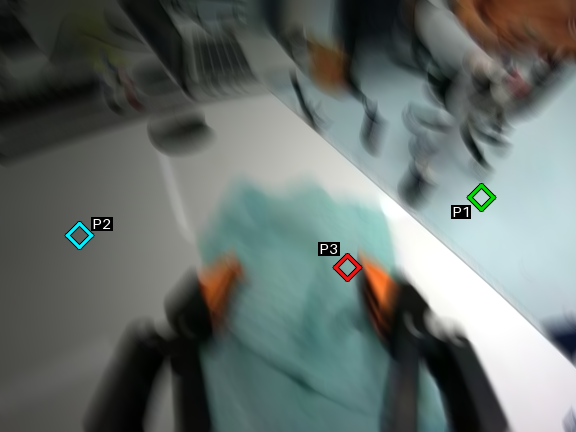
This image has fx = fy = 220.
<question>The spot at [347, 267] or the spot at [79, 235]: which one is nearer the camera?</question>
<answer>spot at [347, 267]</answer>
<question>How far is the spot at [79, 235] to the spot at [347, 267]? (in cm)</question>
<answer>29.0</answer>
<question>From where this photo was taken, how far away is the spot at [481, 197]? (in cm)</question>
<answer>127.2</answer>
